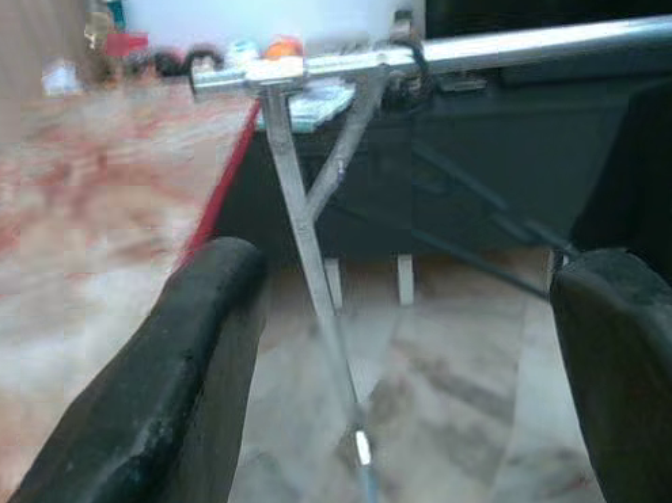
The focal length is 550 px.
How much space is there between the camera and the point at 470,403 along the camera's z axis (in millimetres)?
947

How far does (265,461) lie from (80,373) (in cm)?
74.9

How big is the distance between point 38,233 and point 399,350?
817mm

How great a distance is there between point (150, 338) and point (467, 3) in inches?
41.00

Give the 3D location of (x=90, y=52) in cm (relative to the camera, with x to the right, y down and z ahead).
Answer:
(-47.2, -38.5, 107.9)

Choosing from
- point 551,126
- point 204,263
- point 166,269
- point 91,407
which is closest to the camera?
point 91,407

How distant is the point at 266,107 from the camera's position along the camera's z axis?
353mm

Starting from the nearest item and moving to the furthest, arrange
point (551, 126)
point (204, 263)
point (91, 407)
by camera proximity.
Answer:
point (91, 407) < point (204, 263) < point (551, 126)

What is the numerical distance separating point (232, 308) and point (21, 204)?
0.353 m

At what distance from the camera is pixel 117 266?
0.286 meters

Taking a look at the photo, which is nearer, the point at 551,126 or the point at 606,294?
the point at 606,294

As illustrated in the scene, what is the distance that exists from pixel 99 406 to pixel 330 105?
0.869 metres

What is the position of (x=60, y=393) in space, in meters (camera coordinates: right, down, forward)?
(-0.103, 0.054, 0.212)

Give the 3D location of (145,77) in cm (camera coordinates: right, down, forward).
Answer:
(-35.1, -32.3, 103.6)

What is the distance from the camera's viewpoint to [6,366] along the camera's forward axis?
22.9 cm

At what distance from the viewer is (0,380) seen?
0.731 ft

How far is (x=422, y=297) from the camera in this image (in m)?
1.167

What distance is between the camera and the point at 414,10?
108.8 cm

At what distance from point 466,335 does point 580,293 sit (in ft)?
3.320

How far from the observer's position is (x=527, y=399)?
0.935 metres

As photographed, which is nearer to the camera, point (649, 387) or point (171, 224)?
point (649, 387)

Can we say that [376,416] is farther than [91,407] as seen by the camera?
Yes

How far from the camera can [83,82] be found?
1049 millimetres
